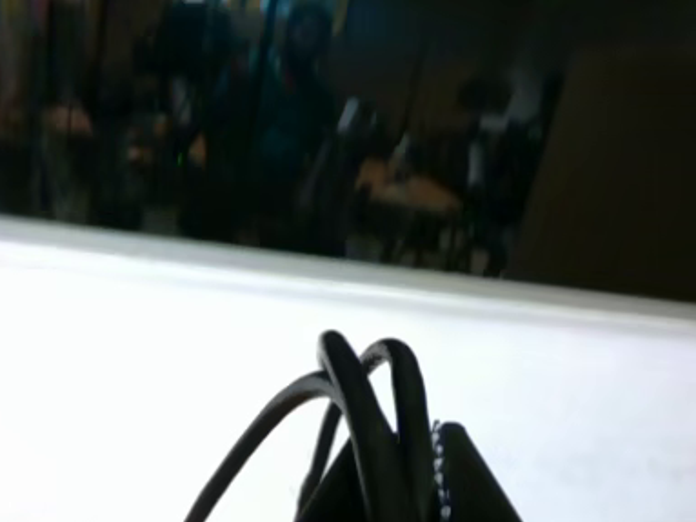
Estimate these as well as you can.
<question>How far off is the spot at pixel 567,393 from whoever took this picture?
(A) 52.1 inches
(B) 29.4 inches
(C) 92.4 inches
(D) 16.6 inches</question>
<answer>B</answer>
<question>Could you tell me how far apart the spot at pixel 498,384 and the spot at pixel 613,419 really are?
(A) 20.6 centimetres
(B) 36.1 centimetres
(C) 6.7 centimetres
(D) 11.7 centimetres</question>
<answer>A</answer>
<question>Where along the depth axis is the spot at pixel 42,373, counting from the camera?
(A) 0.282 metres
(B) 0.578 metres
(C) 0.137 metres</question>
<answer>B</answer>
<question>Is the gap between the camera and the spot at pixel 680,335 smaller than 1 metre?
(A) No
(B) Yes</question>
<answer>B</answer>
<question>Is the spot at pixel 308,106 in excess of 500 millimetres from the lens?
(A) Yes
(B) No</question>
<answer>A</answer>
